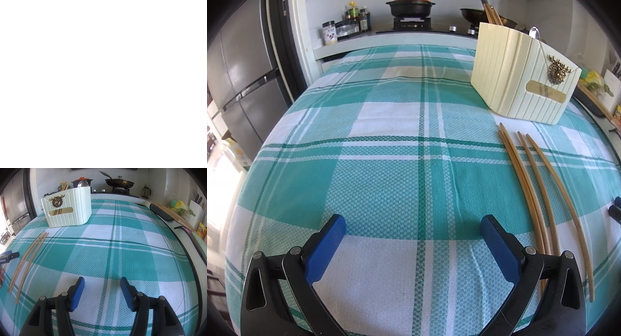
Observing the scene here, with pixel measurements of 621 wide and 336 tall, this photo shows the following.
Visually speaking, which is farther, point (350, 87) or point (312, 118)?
point (350, 87)

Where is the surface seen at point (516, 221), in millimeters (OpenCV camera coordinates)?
(85, 42, 107)

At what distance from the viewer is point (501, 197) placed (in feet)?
0.40

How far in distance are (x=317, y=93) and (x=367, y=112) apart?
15.5 cm

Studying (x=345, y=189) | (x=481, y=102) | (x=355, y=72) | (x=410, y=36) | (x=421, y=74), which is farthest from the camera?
(x=410, y=36)

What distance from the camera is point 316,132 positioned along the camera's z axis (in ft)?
0.56

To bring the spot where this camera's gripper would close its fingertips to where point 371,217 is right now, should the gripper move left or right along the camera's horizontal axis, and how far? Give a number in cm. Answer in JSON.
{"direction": "left", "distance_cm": 3.0}

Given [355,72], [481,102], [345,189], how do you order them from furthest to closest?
[355,72] → [481,102] → [345,189]

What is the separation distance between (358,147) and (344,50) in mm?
567

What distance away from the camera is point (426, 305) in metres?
0.07

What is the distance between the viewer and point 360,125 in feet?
0.57

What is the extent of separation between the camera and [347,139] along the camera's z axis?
0.16 meters

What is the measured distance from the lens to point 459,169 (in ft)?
0.45

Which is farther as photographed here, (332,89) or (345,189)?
(332,89)

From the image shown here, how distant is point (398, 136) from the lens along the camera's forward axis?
0.16m

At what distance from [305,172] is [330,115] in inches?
3.73

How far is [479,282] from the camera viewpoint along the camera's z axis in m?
0.08

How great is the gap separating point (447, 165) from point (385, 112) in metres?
0.10

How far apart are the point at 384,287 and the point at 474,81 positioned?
30.4 cm

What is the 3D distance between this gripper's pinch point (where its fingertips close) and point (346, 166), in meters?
0.07

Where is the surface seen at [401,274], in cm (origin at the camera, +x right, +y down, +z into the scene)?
(-0.7, 6.8, 8.9)

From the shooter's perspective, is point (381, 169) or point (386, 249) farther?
point (381, 169)

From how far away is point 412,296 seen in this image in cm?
8.0

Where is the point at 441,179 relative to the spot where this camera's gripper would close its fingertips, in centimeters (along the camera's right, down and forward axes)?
(2.4, -2.8, 0.1)

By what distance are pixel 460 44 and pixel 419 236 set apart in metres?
0.64

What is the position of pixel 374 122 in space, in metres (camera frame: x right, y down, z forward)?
(-0.045, -0.058, 0.177)

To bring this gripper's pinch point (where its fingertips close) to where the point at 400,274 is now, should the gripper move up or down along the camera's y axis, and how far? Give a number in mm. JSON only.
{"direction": "down", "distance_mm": 33}
